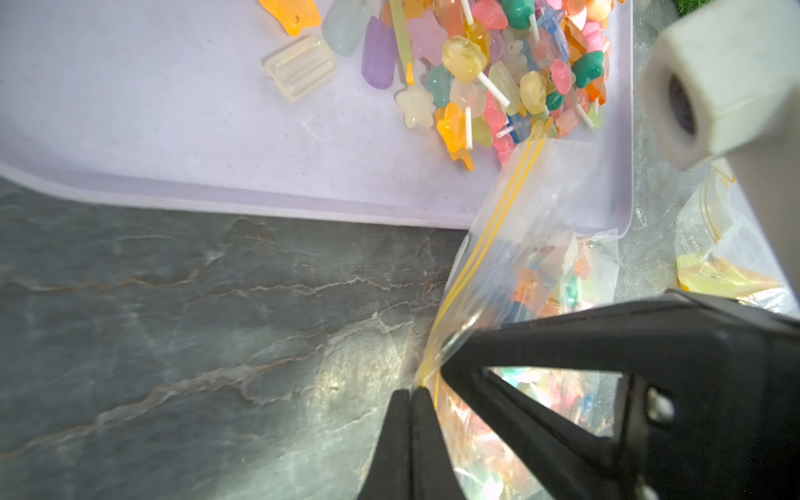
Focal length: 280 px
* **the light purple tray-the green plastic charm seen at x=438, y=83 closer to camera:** The light purple tray
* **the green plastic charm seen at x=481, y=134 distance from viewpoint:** 15.3 centimetres
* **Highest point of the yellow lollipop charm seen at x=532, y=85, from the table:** 2.2 centimetres
